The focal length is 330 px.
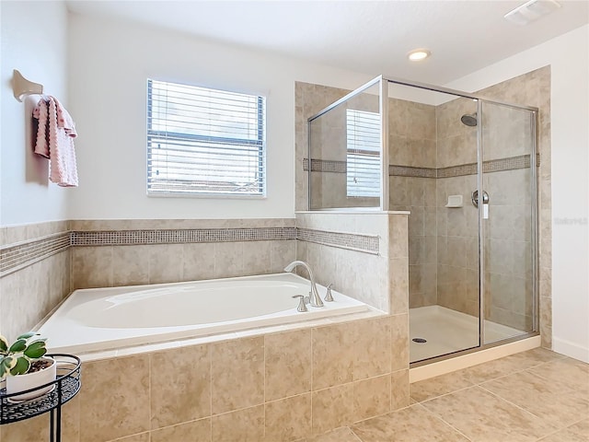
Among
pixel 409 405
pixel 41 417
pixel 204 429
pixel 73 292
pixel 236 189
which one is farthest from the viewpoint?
pixel 236 189

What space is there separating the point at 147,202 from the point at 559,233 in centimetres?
321

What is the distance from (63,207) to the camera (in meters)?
2.16

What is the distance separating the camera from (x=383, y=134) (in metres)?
2.09

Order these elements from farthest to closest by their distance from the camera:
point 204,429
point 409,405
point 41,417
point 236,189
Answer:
point 236,189 > point 409,405 > point 204,429 > point 41,417

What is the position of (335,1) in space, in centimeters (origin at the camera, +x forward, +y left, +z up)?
(214, -27, 143)

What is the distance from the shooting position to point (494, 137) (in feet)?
8.85

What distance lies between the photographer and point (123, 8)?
223 cm

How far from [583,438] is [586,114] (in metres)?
2.14

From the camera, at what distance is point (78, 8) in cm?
222

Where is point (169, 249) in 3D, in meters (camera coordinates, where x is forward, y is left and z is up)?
(2.56, 0.97, -0.22)

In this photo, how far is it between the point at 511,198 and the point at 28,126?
3.30 metres

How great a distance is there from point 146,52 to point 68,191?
3.87 ft

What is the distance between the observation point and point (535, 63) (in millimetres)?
2736

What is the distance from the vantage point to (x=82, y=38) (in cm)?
231

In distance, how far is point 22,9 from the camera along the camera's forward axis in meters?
1.48

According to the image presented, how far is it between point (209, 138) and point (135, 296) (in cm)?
134

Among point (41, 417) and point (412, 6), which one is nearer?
point (41, 417)

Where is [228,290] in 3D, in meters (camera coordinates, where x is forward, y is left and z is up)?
(2.49, 0.50, -0.53)

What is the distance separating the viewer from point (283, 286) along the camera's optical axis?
2.57m

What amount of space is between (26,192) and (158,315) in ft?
3.68

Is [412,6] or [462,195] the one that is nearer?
[412,6]

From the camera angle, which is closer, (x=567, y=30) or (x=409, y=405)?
(x=409, y=405)
